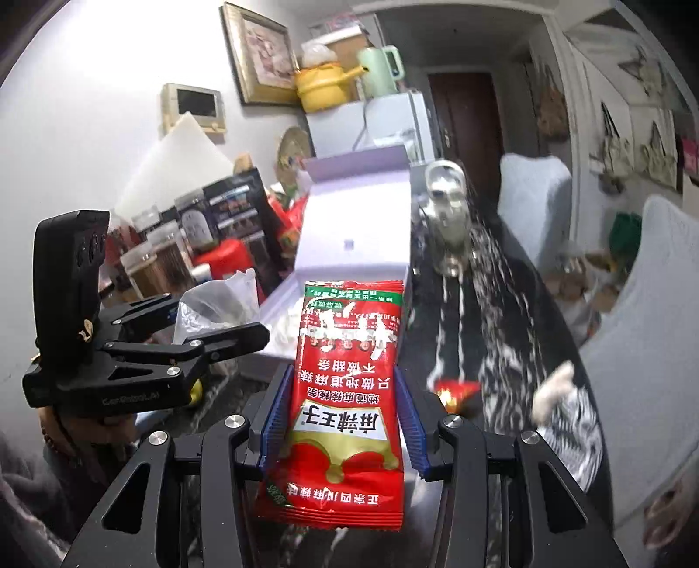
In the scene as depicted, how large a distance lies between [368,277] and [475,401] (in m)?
0.275

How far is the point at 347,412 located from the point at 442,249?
424 mm

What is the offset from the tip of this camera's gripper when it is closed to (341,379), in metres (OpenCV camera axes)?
(-0.002, -0.001, -0.015)

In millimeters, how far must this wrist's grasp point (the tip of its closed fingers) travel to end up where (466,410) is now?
198

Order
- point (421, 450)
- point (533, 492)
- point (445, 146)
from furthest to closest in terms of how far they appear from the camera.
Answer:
point (445, 146), point (421, 450), point (533, 492)

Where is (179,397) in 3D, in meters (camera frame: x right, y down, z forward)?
(-0.078, 0.047, 0.105)

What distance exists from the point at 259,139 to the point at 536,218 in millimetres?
905

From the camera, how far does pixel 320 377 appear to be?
115 mm

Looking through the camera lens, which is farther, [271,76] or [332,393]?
[271,76]

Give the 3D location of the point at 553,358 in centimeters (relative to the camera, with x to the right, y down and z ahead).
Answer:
(27.1, 7.8, 26.5)

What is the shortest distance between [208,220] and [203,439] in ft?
1.443

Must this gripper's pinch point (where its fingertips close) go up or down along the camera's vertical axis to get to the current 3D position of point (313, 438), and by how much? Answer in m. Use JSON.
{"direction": "down", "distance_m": 0.020}

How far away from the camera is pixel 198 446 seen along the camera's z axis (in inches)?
2.61

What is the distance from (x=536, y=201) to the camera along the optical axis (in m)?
0.512

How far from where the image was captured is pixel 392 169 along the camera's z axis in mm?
491

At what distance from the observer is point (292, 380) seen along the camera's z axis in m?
0.113

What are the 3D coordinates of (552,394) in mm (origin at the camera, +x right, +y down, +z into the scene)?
(192, 88, 181)

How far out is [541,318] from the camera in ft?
1.082

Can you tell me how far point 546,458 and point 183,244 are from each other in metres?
0.477

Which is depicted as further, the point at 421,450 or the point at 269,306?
the point at 269,306

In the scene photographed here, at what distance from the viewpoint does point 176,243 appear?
35.9 cm

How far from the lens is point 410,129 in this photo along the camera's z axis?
0.702 m

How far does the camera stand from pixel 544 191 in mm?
470

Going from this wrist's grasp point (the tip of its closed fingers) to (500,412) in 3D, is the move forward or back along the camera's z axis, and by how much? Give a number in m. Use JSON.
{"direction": "forward", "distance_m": 0.106}

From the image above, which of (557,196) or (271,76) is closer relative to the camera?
(557,196)

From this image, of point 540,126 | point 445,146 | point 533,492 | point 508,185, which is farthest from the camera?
point 445,146

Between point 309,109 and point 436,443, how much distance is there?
1.218m
